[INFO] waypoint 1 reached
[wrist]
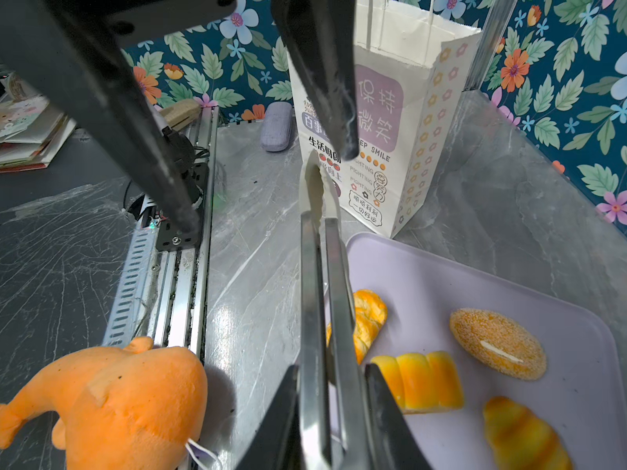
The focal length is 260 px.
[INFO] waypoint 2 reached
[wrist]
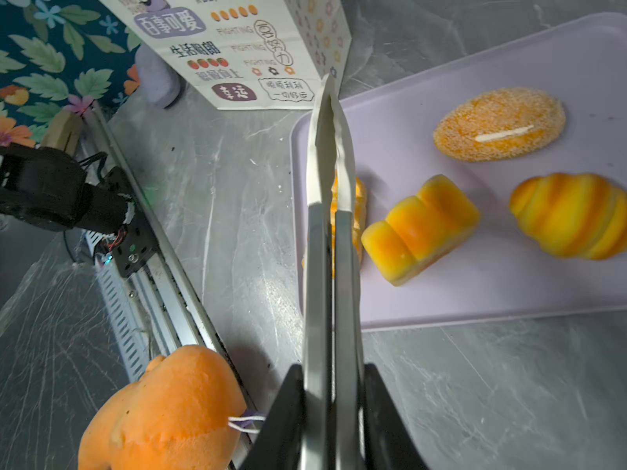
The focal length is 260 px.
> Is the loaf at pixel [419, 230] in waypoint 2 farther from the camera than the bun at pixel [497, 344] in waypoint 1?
Nope.
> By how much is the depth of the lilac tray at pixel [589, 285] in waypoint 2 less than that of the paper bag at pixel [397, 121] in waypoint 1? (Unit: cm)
7.4 cm.
